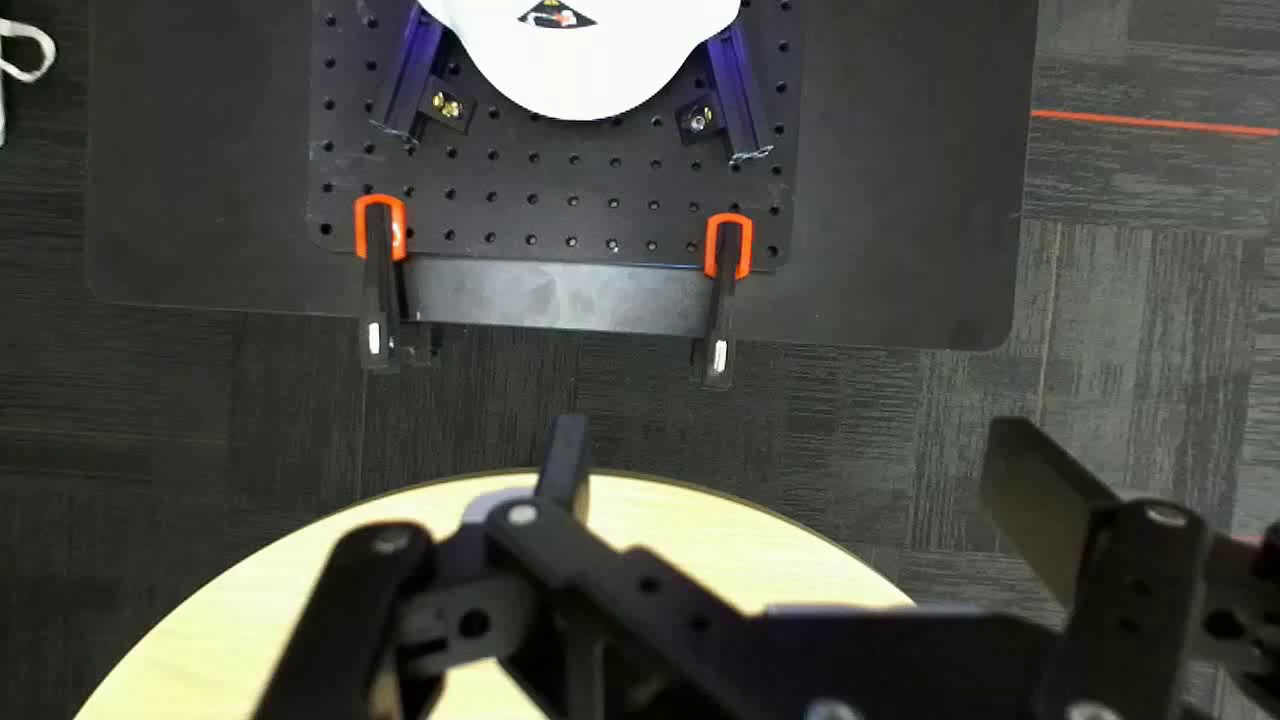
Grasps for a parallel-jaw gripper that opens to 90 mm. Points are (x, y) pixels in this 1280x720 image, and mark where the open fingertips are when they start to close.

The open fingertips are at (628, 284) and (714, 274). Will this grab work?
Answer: No

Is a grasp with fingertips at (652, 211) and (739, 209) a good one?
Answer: No

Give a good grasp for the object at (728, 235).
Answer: [[697, 292], [745, 298]]

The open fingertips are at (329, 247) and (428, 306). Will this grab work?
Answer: Yes

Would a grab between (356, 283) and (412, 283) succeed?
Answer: Yes

